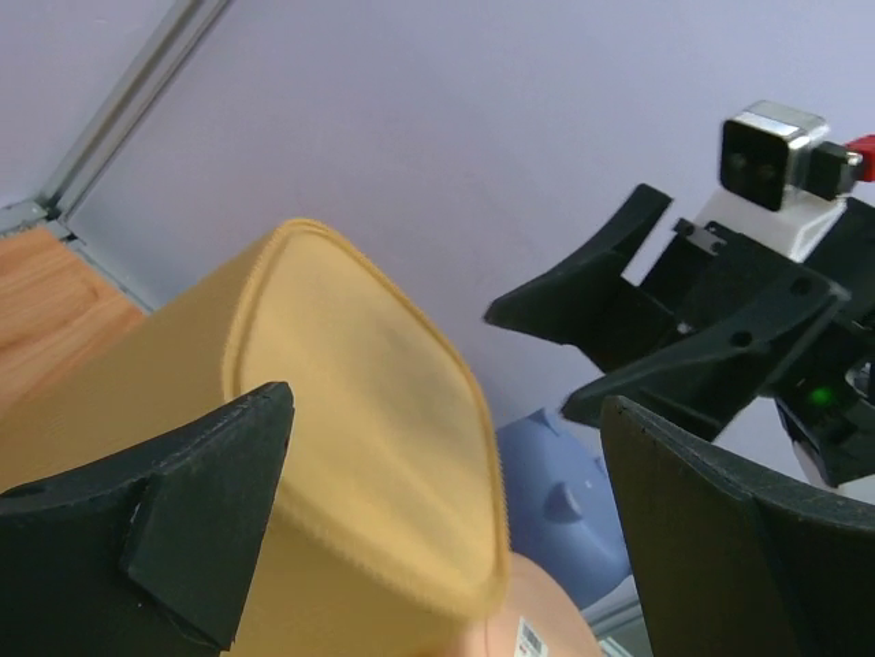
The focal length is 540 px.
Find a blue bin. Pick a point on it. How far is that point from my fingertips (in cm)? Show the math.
Where the fingertips would meet: at (443, 400), depth ~ 14.9 cm
Blue bin: at (563, 519), depth ~ 49.7 cm
Ahead = object depth - fingertip depth = 49.7 - 14.9 = 34.8 cm
Right of the fingertips ~ 11.1 cm
Down from the fingertips ~ 15.5 cm
Distance = sqrt(ahead**2 + right**2 + down**2) = sqrt(34.8**2 + 11.1**2 + 15.5**2) = 39.7 cm
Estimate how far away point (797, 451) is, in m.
0.381
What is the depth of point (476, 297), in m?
0.663
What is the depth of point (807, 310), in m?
0.219
